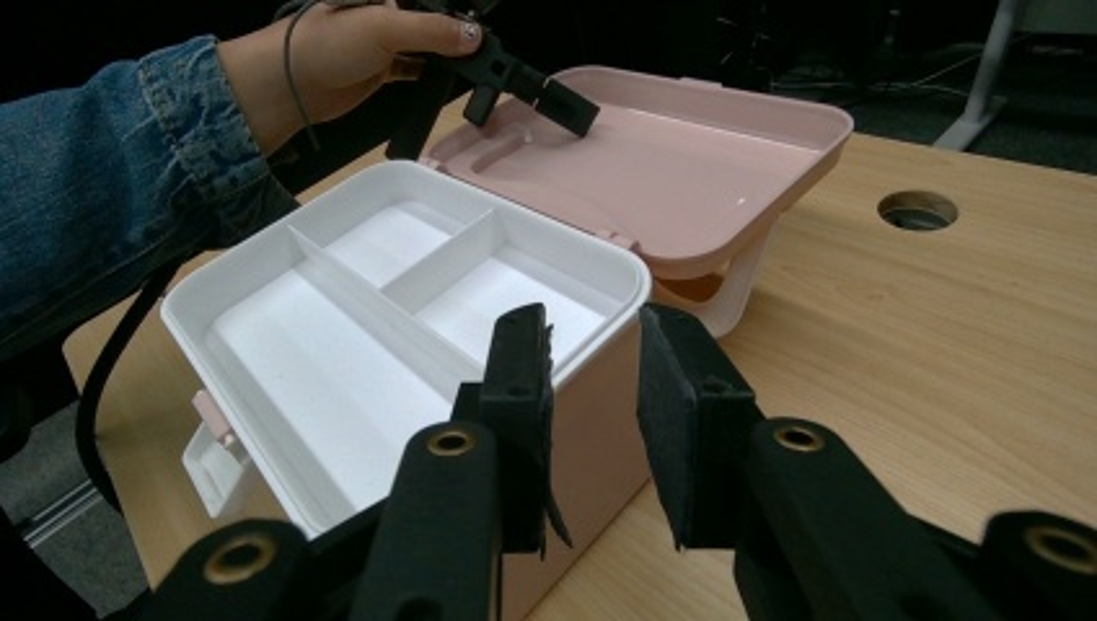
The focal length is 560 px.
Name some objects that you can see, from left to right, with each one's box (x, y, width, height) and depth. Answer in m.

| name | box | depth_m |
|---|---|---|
| white divided tray | [163, 163, 486, 373] | 0.284 |
| pink storage box | [424, 67, 430, 269] | 0.334 |

